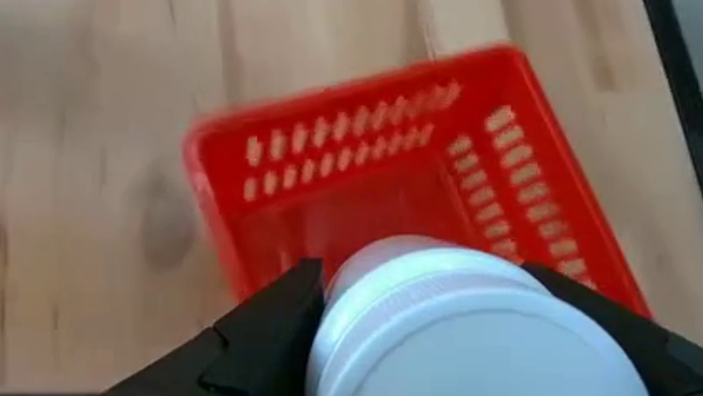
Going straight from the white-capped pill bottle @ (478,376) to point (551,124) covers 5.2 inches.
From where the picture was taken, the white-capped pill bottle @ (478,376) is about 2.1 inches away.
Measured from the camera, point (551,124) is 6.6 inches away.
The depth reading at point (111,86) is 7.6 inches.
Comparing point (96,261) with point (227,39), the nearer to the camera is point (96,261).
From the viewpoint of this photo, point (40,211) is 6.9 inches away.
